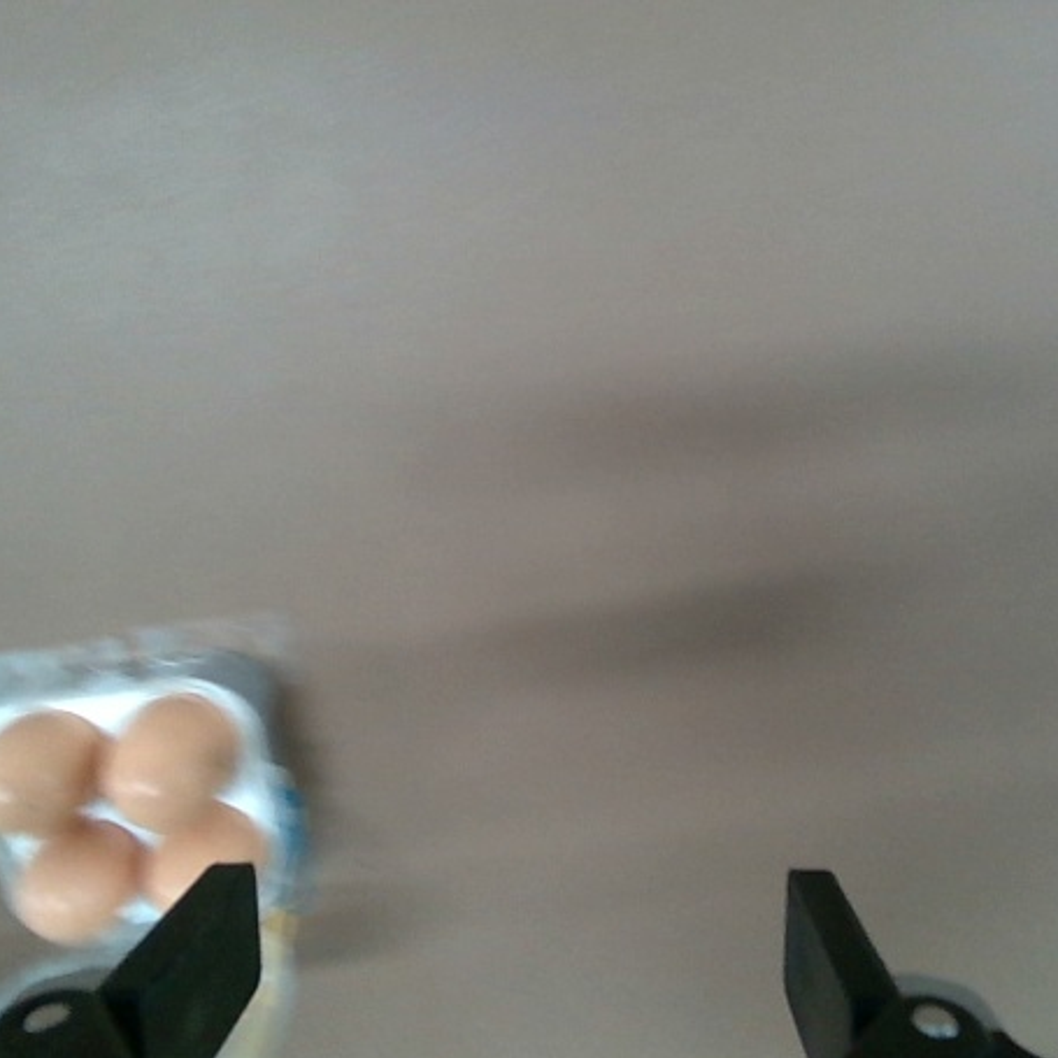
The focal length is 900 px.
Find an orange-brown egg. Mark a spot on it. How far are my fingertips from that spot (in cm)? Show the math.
Where the fingertips would meet: at (530, 889), depth ~ 16.4 cm
Orange-brown egg: at (80, 877), depth ~ 31.7 cm
Forward = object depth - fingertip depth = 31.7 - 16.4 = 15.3 cm
Right of the fingertips ~ -17.0 cm
Down from the fingertips ~ 5.3 cm
Total distance = sqrt(forward**2 + right**2 + down**2) = sqrt(15.3**2 + (-17.0)**2 + 5.3**2) = 23.5 cm
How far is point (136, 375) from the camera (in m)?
0.32
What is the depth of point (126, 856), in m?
0.33
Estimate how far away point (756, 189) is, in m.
0.31
